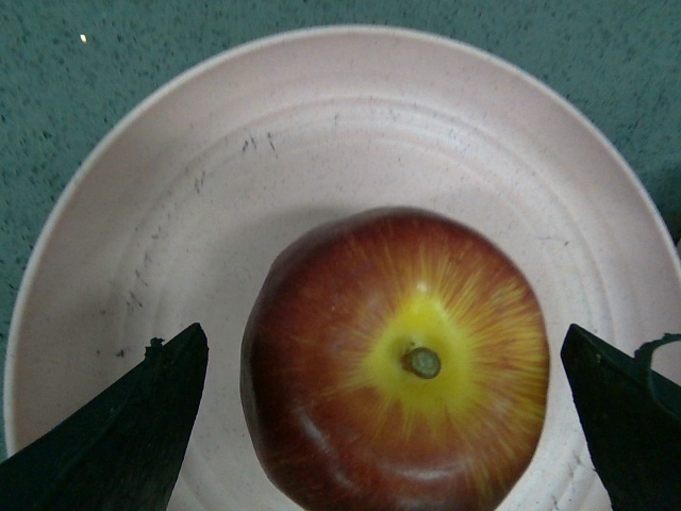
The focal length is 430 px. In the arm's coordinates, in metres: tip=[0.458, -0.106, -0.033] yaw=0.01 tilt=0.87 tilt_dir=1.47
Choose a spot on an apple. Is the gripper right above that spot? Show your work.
Apple: at (396, 346)
Spot straight below the gripper: (383, 338)
Error right in the image ~ -0.002 m
Error up in the image ~ -0.004 m
Image right, in the arm's axes = (cos(yaw), sin(yaw)) = (cos(0.01), sin(0.01)) = (1.000, 0.010)
Image up, in the arm's axes = (-sin(yaw), cos(yaw)) = (-0.010, 1.000)
Move = error right * image right + error up * image up = -0.002 * (1.000, 0.010) + (-0.004) * (-0.010, 1.000) = (-0.002, -0.004) m
Goal = tip + move = (0.458, -0.106) + (-0.002, -0.004) = (0.456, -0.110) m
Distance to move = sqrt((-0.002)**2 + (-0.004)**2) = 0.004 m
Lined up (within 0.02 m)? 0.004 < 0.02, so yes
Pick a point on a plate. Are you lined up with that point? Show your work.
Plate: at (299, 130)
Spot straight below the gripper: (383, 338)
Error right in the image ~ -0.022 m
Error up in the image ~ 0.082 m
Image right, in the arm's axes = (cos(yaw), sin(yaw)) = (cos(0.01), sin(0.01)) = (1.000, 0.010)
Image up, in the arm's axes = (-sin(yaw), cos(yaw)) = (-0.010, 1.000)
Move = error right * image right + error up * image up = -0.022 * (1.000, 0.010) + 0.082 * (-0.010, 1.000) = (-0.023, 0.082) m
Goal = tip + move = (0.458, -0.106) + (-0.023, 0.082) = (0.435, -0.024) m
Distance to move = sqrt((-0.023)**2 + 0.082**2) = 0.085 m
Lined up (within 0.02 m)? 0.085 >= 0.02, so no
